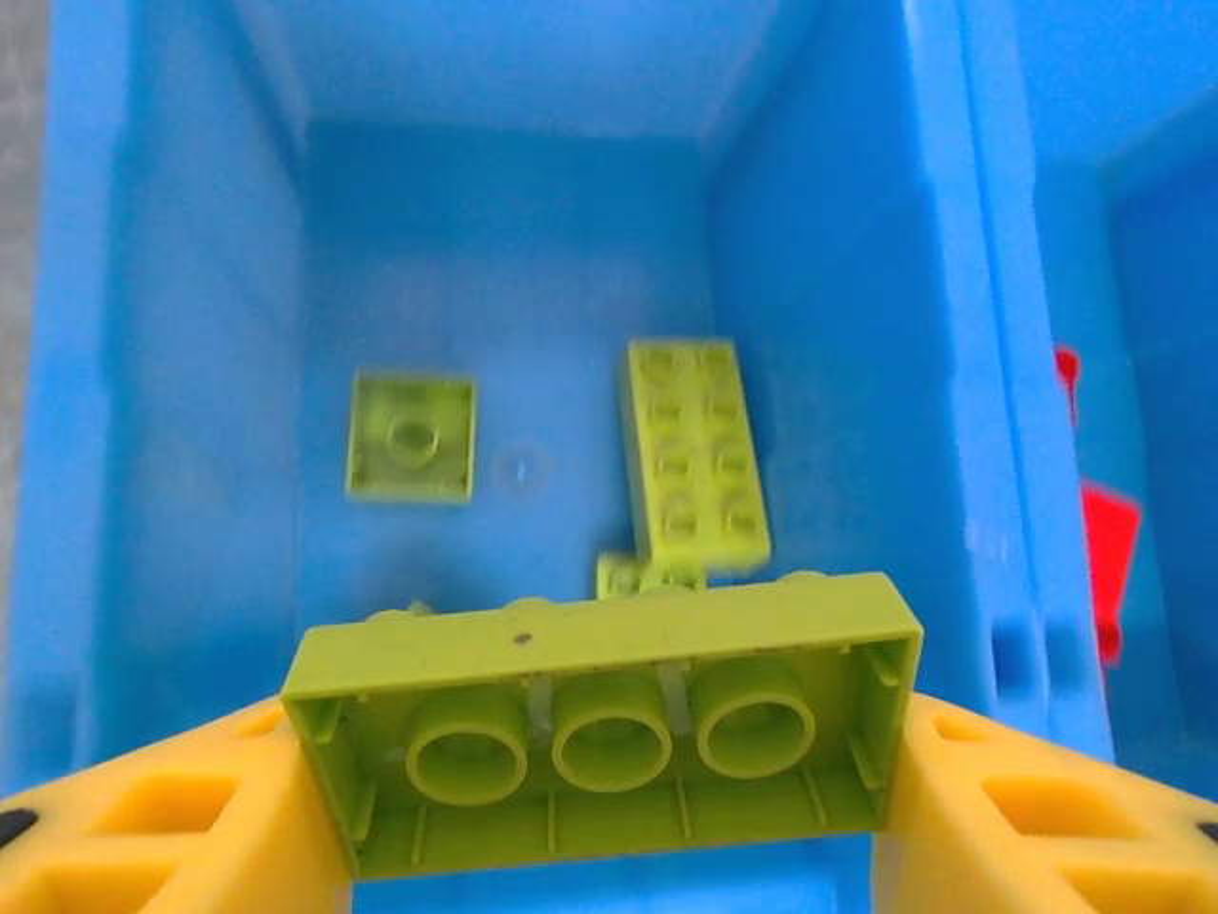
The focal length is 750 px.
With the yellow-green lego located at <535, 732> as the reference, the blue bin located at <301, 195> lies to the left in the picture.
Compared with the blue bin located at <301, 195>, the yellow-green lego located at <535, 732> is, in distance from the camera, closer.
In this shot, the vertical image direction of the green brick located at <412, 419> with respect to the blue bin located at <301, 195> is down.
